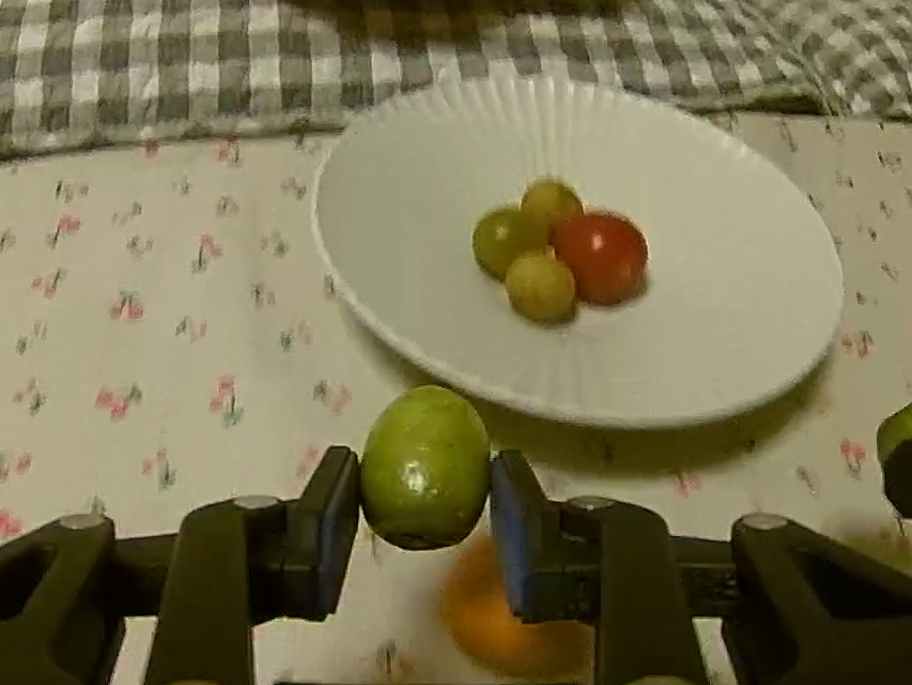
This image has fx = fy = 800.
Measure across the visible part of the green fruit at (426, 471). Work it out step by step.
Actual size ≈ 3.3 cm
Edges: (426, 385), (426, 550)
Size in the image = 550 - 385 = 165 px
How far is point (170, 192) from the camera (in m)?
0.360
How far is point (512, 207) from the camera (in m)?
0.320
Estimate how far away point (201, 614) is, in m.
0.076
